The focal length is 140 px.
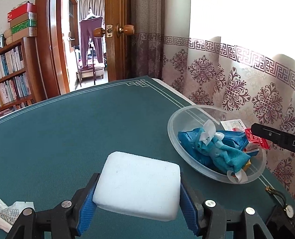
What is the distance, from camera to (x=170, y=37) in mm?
684

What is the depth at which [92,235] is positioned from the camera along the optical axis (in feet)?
0.43

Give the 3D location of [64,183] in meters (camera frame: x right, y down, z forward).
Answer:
(-0.137, 0.102, 0.190)

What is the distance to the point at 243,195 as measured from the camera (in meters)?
0.18

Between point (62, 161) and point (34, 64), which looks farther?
point (34, 64)

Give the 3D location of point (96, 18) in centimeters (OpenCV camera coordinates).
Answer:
(-81.5, -175.7, 189.8)

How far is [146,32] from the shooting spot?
777 mm

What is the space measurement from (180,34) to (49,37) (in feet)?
3.53

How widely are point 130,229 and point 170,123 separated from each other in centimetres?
20.1

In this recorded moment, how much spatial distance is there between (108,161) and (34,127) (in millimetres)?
335

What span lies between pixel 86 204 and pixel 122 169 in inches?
1.45

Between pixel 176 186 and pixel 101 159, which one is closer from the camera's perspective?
pixel 176 186

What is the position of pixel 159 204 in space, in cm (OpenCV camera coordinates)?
(0.9, 5.6, 8.4)

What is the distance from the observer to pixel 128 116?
35.7 cm

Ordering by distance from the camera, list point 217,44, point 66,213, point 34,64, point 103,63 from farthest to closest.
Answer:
point 103,63 > point 34,64 > point 217,44 > point 66,213

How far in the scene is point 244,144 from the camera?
20.8cm

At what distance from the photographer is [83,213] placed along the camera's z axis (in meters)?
0.07

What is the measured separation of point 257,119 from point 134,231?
0.49 metres

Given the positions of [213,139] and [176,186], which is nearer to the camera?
[176,186]

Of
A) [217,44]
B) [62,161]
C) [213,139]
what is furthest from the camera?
[217,44]

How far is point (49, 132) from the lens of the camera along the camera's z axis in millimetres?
290

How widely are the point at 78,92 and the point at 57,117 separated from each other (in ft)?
0.51

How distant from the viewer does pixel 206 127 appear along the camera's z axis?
0.20 metres
